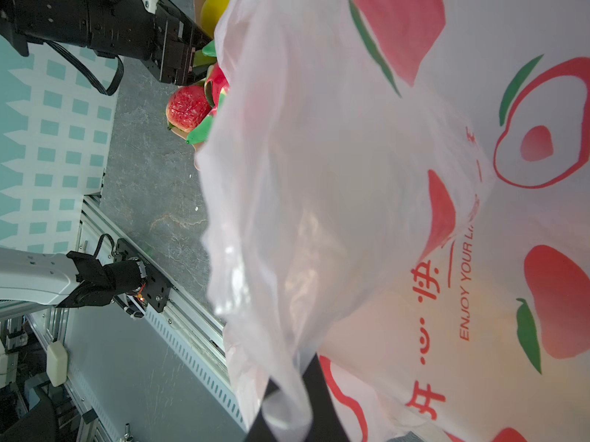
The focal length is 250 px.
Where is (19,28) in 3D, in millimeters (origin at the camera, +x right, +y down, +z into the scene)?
(-234, -153, 208)

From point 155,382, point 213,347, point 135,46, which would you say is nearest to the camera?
point 135,46

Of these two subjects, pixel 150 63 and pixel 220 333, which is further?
pixel 220 333

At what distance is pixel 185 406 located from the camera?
514mm

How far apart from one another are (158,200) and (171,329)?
0.251m

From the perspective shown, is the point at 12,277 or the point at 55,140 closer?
the point at 12,277

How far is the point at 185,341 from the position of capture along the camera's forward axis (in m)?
0.504

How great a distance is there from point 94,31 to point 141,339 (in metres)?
0.567

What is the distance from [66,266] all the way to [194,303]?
0.699 ft

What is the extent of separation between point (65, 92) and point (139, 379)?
2.118 ft

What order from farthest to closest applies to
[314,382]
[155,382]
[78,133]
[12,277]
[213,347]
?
[78,133]
[155,382]
[213,347]
[12,277]
[314,382]

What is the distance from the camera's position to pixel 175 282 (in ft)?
1.668

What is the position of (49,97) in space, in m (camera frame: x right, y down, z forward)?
(-0.547, -0.259, 0.552)

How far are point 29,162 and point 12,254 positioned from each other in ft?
1.105

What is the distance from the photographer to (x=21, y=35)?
21.3 cm

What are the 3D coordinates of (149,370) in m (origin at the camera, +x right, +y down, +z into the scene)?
(-0.326, 0.313, 0.572)

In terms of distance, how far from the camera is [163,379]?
546 mm

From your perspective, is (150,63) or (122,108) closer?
(150,63)

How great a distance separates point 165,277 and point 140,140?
0.284m

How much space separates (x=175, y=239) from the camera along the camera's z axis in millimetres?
500

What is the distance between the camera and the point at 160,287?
51.8 centimetres

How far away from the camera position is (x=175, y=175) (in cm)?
48.9

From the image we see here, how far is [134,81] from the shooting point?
54.1cm
